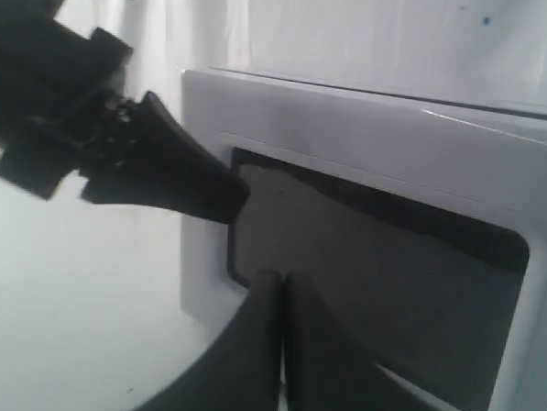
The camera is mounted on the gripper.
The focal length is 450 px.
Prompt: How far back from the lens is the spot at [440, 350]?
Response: 29.7 cm

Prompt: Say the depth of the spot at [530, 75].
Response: 58.4 cm

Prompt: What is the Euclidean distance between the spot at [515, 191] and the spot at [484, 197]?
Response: 1.7 cm

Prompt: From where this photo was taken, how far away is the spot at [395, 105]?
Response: 28.0 cm

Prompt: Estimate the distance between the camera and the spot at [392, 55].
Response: 68.0 cm

